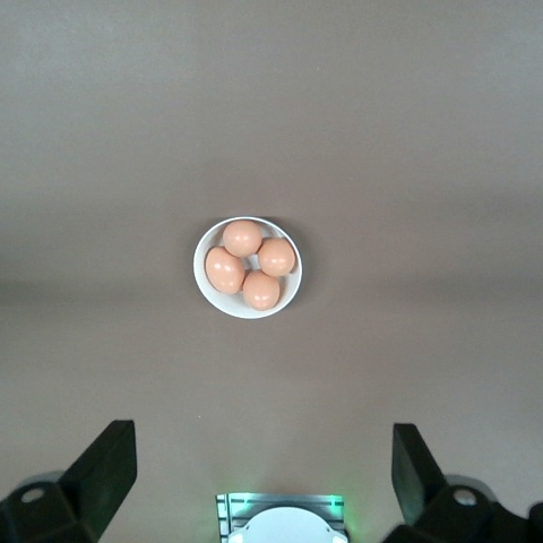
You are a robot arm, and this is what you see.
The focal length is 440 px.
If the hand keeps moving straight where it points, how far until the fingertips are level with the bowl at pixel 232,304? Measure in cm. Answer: 34.6 centimeters.
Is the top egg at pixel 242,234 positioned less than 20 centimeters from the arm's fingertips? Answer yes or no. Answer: No.
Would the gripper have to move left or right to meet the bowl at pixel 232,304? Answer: Left.
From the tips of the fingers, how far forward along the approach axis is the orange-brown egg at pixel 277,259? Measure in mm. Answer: 312 millimeters.
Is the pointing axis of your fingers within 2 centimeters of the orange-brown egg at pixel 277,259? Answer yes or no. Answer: No.
